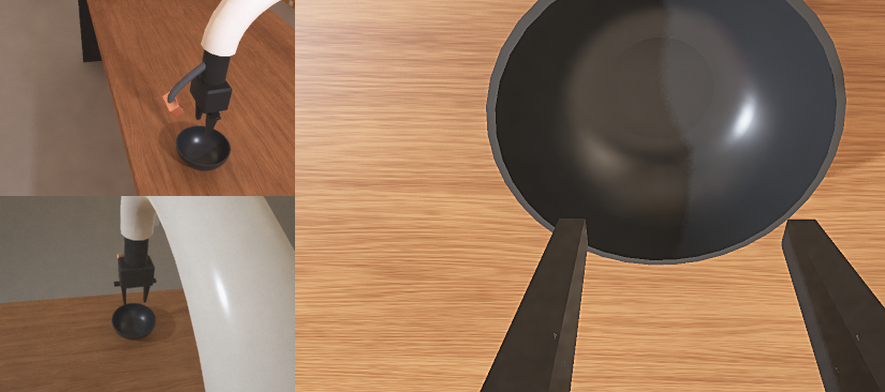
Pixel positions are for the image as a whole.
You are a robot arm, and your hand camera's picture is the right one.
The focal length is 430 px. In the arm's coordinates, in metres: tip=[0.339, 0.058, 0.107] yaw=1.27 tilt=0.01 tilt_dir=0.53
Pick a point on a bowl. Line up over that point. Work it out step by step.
Bowl: at (666, 105)
Spot straight below the gripper: (664, 72)
Offset right in the picture ≈ 0.001 m
Offset up in the picture ≈ -0.016 m
Picture right, in the arm's axes = (cos(yaw), sin(yaw)) = (cos(1.27), sin(1.27)) = (0.296, 0.955)
Picture up, in the arm's axes = (-sin(yaw), cos(yaw)) = (-0.955, 0.296)
Move = offset right · picture right + offset up · picture up = 0.001 · (0.296, 0.955) + (-0.016) · (-0.955, 0.296) = (0.016, -0.004) m
New position = tip + move = (0.339, 0.058) + (0.016, -0.004) = (0.355, 0.054) m
Length of the move = √(0.016² + (-0.004)²) = 0.016 m
Lined up before the move (within 0.02 m)? 0.016 < 0.02, so yes
